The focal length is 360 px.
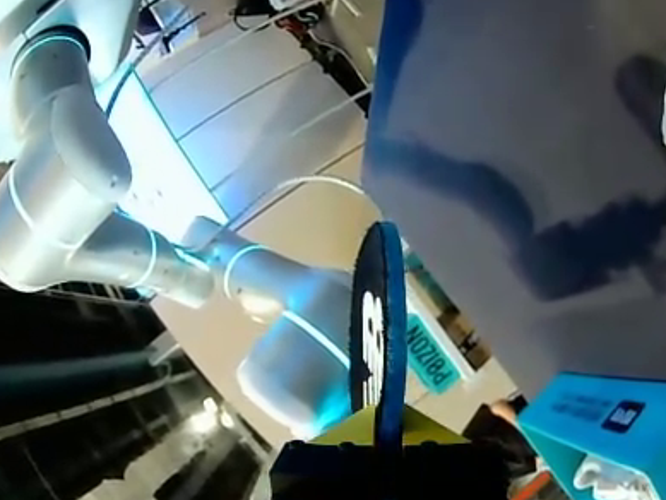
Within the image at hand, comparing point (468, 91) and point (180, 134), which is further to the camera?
point (180, 134)

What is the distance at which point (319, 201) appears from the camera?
7.067 feet

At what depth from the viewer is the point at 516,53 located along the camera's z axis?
0.288 m

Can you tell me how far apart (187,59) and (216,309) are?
6.283 ft

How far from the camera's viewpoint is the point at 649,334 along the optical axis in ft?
1.015

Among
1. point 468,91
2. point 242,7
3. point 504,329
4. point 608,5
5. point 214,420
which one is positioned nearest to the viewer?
point 608,5

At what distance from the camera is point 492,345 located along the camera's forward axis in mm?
845

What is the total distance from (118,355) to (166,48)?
199.71 inches

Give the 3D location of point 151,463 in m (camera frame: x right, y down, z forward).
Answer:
(-3.068, 3.281, 4.542)

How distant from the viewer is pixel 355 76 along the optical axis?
228.6cm

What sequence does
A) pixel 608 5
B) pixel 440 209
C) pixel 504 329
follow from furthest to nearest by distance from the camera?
pixel 504 329 → pixel 440 209 → pixel 608 5

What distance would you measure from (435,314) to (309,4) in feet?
6.045

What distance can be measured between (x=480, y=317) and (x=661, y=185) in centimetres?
64.1

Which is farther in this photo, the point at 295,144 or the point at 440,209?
the point at 295,144

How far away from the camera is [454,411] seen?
2.069 m

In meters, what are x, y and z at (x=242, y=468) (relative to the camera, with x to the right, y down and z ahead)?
(-1.898, 4.087, 5.884)

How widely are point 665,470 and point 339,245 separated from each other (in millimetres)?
1954

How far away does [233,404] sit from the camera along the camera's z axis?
6.606 ft

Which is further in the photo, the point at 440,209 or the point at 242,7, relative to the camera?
the point at 242,7

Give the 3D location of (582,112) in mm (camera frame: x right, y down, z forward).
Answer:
(223, -133, 258)

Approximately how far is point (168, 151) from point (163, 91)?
99.0cm

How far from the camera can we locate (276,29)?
2430 millimetres

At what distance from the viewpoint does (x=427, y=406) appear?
2.074 metres
